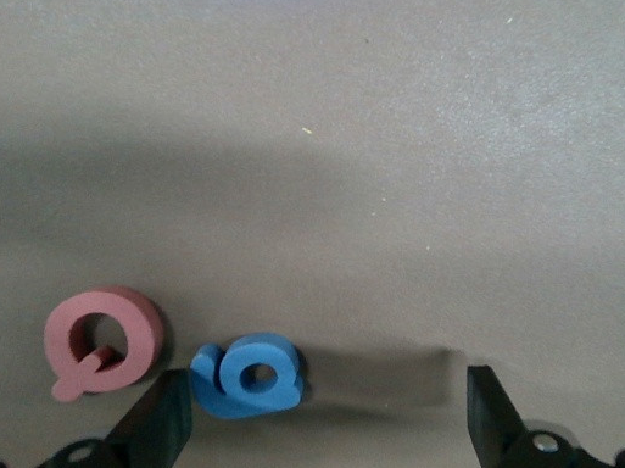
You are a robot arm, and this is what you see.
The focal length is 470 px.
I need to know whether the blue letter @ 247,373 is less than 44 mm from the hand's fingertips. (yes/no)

Yes

